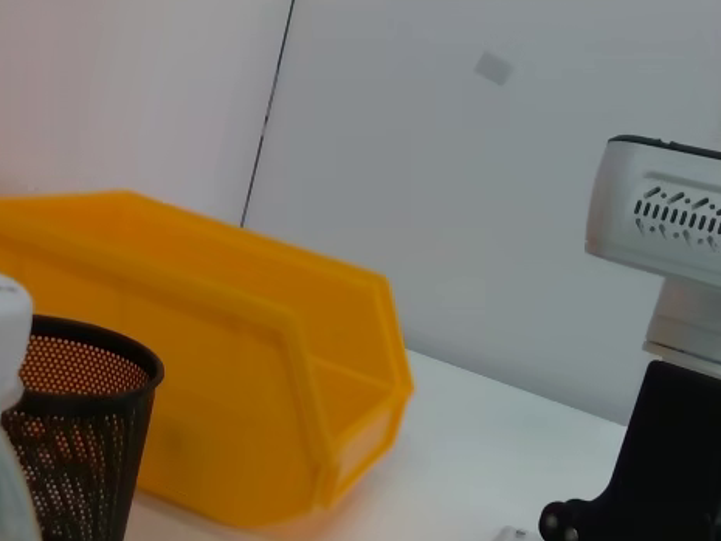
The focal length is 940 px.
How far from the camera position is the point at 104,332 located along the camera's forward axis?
380 millimetres

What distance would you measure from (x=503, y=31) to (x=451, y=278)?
0.220 meters

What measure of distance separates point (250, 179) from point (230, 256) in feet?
1.169

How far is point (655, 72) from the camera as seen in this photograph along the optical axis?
0.789 meters

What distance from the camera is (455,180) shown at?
85.4 cm

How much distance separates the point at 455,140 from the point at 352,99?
104mm

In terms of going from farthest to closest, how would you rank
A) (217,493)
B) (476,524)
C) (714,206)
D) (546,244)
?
(546,244) > (476,524) > (217,493) > (714,206)

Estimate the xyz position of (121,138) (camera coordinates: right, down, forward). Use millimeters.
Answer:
(-172, -95, 693)

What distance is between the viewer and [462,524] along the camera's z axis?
0.527 meters

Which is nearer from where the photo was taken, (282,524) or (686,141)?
(282,524)

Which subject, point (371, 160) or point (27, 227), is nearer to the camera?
point (27, 227)

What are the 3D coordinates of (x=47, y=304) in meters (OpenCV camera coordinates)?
(-0.152, 0.017, 0.464)

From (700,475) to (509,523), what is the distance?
24.5cm

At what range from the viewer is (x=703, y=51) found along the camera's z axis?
30.54 inches

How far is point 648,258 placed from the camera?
31.0 centimetres

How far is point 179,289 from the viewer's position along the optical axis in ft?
1.428

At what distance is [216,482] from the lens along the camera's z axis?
451 millimetres

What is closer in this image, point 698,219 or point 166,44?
point 698,219

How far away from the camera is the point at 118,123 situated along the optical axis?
26.90 inches

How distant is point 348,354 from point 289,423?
12.4cm

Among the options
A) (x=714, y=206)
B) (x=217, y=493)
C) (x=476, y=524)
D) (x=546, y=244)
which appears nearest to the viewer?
(x=714, y=206)

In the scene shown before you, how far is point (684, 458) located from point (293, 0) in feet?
2.199

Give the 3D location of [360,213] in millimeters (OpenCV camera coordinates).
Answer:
(0, -54, 887)
